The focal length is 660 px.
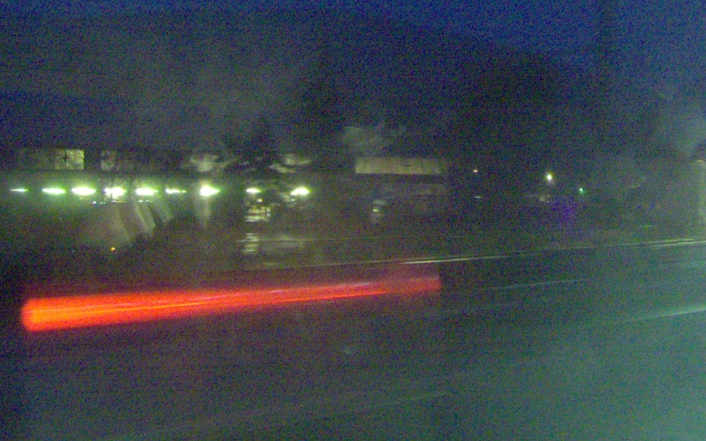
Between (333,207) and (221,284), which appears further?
(333,207)

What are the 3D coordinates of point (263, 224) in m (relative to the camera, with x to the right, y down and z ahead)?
(-0.31, 0.01, 2.24)

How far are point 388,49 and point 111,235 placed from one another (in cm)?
123

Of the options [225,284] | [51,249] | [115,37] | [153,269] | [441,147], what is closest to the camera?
[51,249]

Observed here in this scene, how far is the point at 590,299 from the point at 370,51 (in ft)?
23.6

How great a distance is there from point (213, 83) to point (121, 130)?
38 cm

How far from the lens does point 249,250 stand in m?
2.23

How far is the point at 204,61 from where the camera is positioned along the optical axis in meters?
2.25

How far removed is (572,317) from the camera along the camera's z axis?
835 cm

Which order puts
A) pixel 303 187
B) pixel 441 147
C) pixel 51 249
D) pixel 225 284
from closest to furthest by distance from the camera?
1. pixel 51 249
2. pixel 225 284
3. pixel 303 187
4. pixel 441 147

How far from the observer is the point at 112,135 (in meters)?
2.04

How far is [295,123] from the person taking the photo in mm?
2452

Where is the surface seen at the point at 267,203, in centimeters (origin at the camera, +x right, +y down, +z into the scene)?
(-30, -6, 227)

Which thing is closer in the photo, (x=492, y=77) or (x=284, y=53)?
(x=284, y=53)

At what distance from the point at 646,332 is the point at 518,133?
55664 millimetres

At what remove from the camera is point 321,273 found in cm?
244

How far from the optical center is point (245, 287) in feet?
7.17

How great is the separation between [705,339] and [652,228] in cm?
3492

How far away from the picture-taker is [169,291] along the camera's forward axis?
290 cm

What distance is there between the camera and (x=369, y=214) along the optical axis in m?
2.63

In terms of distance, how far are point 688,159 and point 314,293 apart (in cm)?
8379

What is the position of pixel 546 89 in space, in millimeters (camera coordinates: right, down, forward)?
(17342, -11382, 59894)
